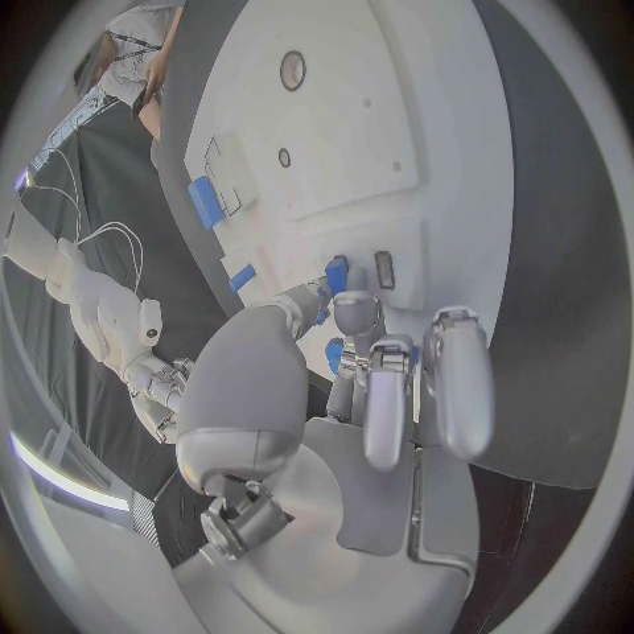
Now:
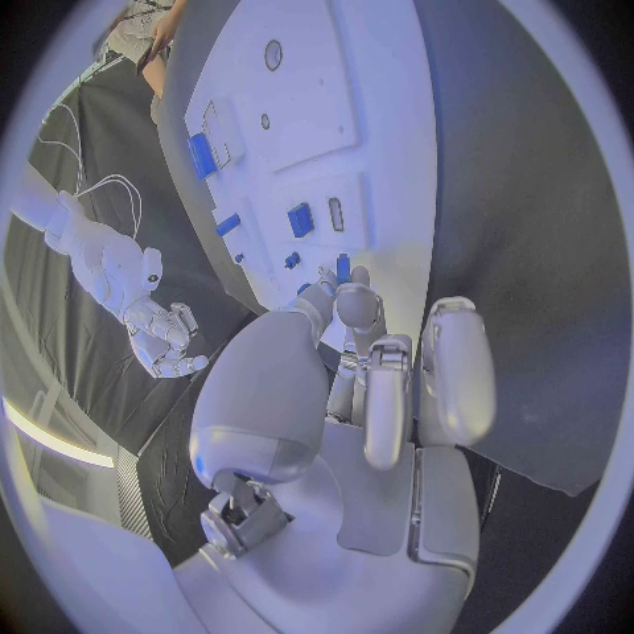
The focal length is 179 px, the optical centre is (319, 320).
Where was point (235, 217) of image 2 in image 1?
[249, 268]
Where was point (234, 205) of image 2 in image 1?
[247, 256]
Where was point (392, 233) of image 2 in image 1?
[454, 289]
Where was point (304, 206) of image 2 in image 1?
[342, 260]
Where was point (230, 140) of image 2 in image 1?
[240, 183]
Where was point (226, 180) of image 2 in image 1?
[237, 228]
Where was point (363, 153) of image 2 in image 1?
[423, 196]
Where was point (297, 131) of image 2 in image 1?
[332, 168]
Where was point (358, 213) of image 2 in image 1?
[416, 270]
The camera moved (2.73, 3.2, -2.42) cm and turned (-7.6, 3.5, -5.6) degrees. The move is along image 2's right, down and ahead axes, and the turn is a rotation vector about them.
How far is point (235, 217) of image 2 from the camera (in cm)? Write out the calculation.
In image 1: (249, 268)
Lens distortion: too large to triangulate
Depth by eye ~ 23.4 cm
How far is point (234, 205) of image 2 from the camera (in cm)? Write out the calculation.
In image 1: (247, 256)
Lens distortion: too large to triangulate
Depth by eye ~ 23.1 cm
